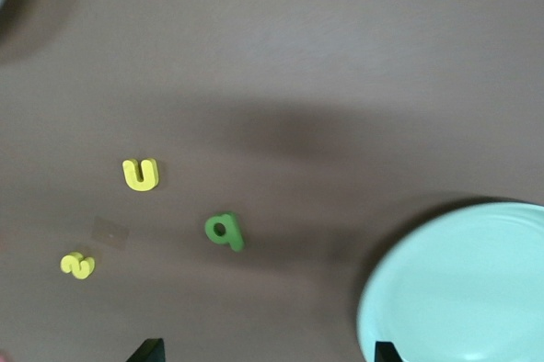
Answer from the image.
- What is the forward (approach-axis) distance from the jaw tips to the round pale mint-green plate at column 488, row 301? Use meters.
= 0.124
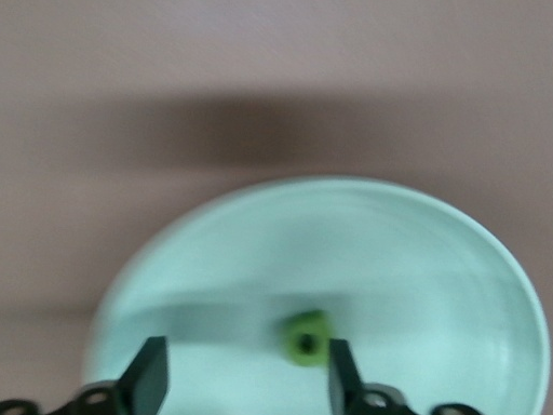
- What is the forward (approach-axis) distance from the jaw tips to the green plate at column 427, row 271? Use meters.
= 0.030
